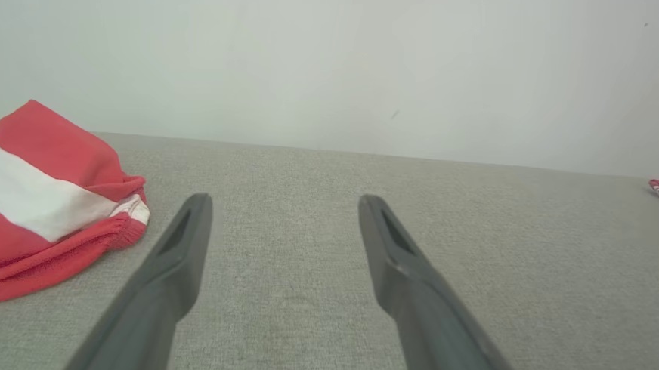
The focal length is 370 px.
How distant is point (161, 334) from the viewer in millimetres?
70

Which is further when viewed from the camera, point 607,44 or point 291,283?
point 607,44

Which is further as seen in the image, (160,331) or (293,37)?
(293,37)

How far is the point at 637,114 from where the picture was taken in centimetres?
74.9

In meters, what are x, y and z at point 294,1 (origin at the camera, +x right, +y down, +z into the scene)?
(-0.052, -0.267, 0.535)

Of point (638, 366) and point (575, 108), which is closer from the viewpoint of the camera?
point (638, 366)

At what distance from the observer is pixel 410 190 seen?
388 millimetres

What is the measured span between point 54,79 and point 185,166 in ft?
1.15

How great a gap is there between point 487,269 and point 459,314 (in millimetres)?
242

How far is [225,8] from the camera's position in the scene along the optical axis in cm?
51.8

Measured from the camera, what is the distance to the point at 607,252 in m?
0.35

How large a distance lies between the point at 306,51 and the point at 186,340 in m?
0.48

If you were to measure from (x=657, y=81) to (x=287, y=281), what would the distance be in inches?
32.11

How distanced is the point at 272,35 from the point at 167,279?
0.54 metres

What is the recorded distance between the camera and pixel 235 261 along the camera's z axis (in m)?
0.25

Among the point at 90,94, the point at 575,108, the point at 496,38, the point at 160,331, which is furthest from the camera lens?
the point at 575,108

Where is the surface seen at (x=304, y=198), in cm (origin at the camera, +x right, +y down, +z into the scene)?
(-2.3, 1.2, 33.3)

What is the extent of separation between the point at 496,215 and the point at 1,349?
396 millimetres

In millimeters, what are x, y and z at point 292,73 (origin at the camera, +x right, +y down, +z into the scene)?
(-59, -177, 583)

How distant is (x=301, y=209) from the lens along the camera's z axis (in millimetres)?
316

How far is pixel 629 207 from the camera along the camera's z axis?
46.4 centimetres

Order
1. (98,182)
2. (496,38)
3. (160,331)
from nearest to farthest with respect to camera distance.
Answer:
(160,331)
(98,182)
(496,38)

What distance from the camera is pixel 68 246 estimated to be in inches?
8.01
